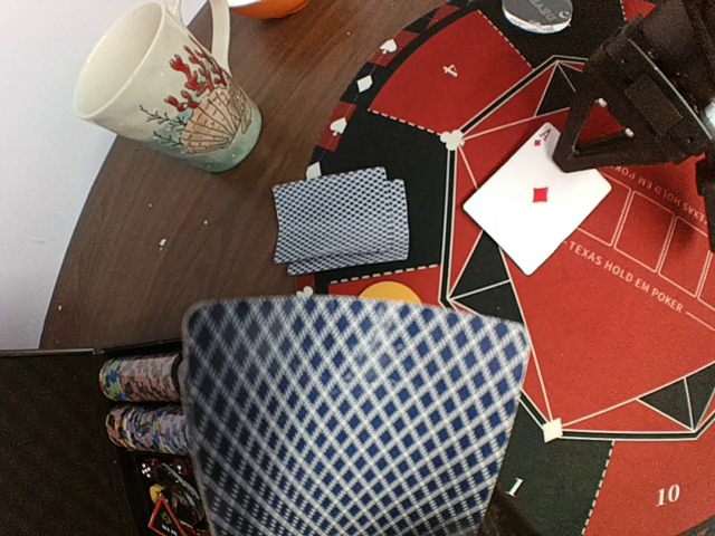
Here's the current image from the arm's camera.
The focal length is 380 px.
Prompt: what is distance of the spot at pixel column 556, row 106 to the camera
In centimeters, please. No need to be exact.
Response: 23 cm or so.

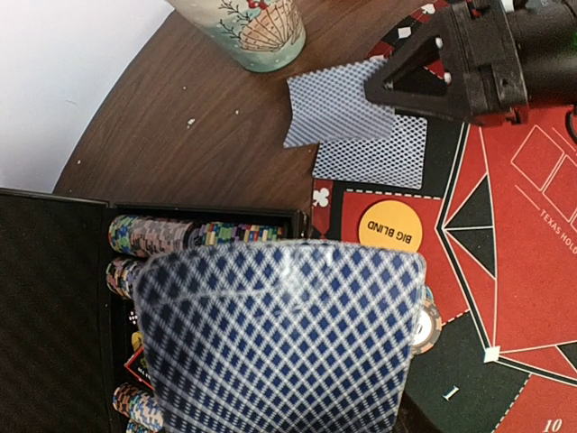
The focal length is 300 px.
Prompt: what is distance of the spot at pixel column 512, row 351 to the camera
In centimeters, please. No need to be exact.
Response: 19 cm or so.

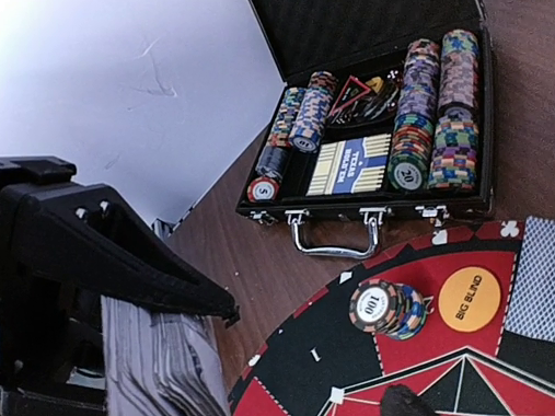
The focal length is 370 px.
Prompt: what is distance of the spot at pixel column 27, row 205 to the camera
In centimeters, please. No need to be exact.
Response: 9 cm or so.

